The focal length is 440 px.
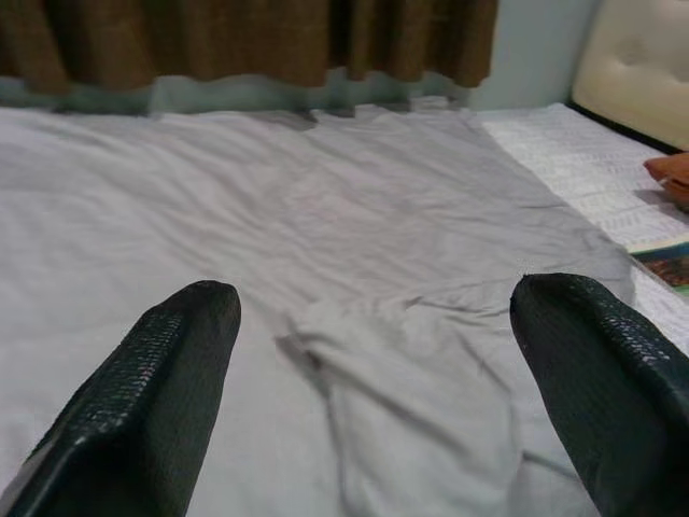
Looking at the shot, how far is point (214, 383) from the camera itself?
87mm

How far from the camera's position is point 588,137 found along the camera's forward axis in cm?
107.8

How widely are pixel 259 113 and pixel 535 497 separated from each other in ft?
3.020

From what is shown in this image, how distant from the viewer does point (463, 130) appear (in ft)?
3.291

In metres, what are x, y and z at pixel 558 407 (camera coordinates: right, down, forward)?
(0.040, 0.028, 0.083)

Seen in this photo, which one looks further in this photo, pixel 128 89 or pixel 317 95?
pixel 317 95

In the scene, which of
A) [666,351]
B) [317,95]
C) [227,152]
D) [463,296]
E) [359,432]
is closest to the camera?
[666,351]

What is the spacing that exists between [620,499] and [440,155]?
887 mm

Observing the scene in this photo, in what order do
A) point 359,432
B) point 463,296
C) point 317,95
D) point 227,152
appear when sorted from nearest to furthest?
point 359,432, point 463,296, point 227,152, point 317,95

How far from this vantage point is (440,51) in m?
1.034

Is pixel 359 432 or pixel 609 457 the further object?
pixel 359 432

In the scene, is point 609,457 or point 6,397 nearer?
point 609,457

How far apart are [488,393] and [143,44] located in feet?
2.963

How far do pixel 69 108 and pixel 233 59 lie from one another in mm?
358

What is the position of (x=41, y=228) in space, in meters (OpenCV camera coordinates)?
(-0.427, -0.043, 0.604)

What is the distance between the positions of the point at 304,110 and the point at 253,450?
0.858 metres

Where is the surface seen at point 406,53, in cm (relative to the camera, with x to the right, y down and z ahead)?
(12.9, -45.7, 96.6)

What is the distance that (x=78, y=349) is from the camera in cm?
45.0

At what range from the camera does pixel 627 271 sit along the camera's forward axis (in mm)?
585

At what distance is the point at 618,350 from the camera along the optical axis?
0.067 metres

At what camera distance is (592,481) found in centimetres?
7.3

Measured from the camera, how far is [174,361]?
6.7cm

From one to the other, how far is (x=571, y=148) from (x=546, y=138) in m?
0.068
